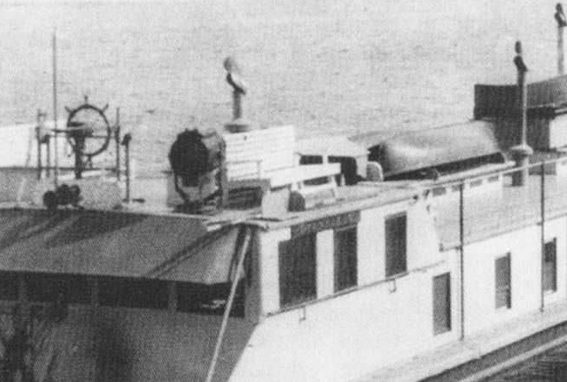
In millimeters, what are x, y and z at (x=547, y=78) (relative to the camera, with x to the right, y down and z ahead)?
(5949, -2527, 39408)

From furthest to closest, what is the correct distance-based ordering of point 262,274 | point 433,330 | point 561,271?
point 561,271, point 433,330, point 262,274

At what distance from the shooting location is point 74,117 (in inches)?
1006

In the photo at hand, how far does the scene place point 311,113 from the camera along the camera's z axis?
7567 cm

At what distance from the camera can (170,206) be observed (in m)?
25.0

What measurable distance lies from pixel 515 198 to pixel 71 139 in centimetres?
1188

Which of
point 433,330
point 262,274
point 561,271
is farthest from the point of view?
point 561,271

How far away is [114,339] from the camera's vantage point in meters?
24.0

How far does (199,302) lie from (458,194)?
1161cm

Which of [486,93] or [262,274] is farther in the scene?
[486,93]

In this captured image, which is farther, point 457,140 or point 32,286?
point 457,140

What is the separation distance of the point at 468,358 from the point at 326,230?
15.5ft

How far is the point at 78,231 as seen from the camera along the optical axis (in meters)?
24.0

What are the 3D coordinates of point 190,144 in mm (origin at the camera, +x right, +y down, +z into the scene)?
(-1307, -647, 24607)

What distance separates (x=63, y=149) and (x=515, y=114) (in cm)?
1462

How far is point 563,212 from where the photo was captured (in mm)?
33550

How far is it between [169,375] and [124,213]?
2308 millimetres

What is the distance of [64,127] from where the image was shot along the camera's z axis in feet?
87.3

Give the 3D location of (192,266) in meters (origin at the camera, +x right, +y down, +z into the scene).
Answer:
(-1.20, 0.99, 22.95)

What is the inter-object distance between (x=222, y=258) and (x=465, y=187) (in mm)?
11501

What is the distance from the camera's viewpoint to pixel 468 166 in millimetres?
36153

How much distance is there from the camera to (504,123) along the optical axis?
39438 mm

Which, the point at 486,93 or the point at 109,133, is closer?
the point at 109,133
